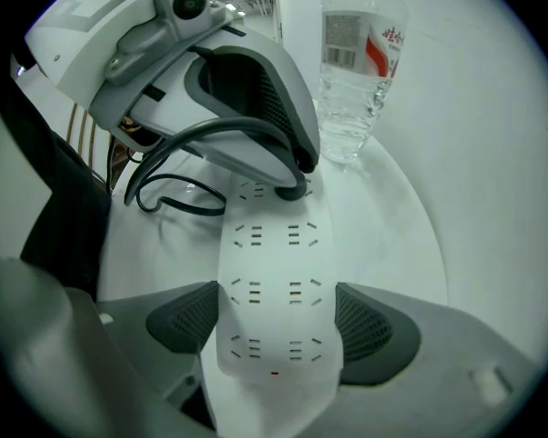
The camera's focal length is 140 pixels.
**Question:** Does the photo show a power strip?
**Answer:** Yes

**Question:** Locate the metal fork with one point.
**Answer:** No metal fork in view

